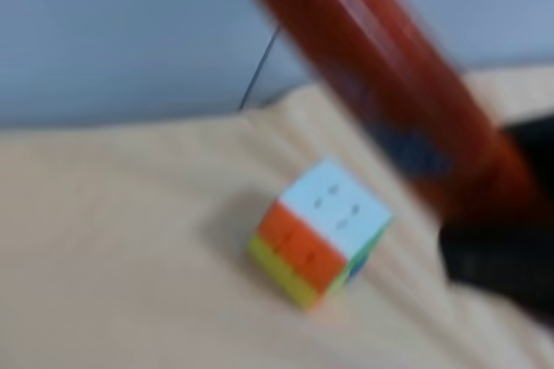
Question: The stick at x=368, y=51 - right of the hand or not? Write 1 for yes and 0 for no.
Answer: 1

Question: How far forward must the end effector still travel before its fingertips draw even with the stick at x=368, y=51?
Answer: Around 4.1 inches

